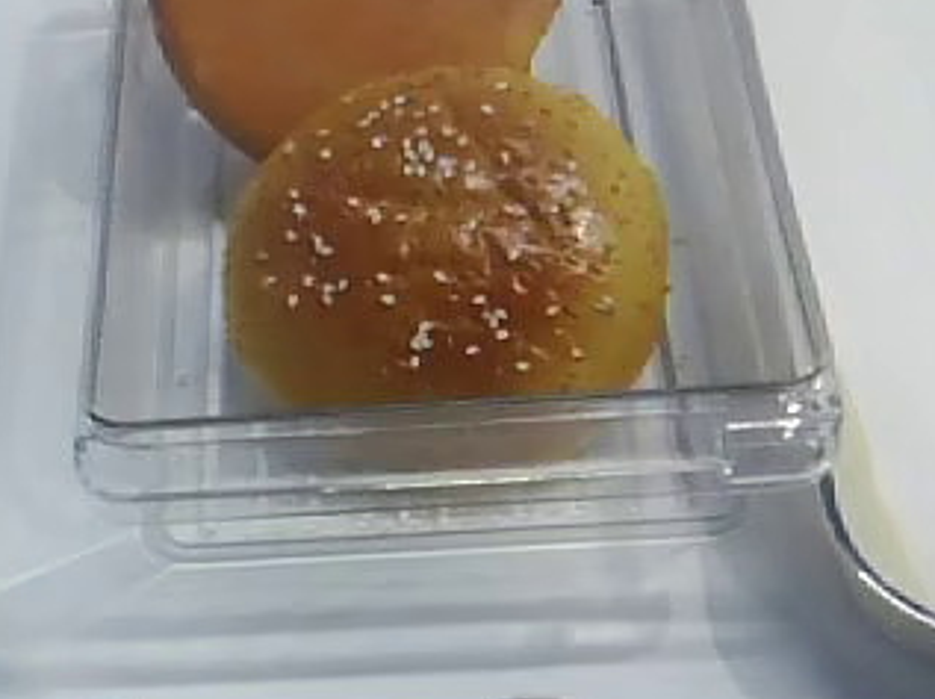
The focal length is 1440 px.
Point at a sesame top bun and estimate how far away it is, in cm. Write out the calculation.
Position in the image: (452, 240)
Edge pixels: (228, 247), (664, 221)
Apparent size = sqrt((664 - 228)^2 + (247 - 221)^2) = 437 px
Physical size ≈ 9.0 cm
Distance = focal length * physical size / apparent size = 1440 * 9.0 / 437 = 29.7 cm
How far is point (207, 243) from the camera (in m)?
0.351
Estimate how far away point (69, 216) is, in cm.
36.1
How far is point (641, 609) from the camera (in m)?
0.288
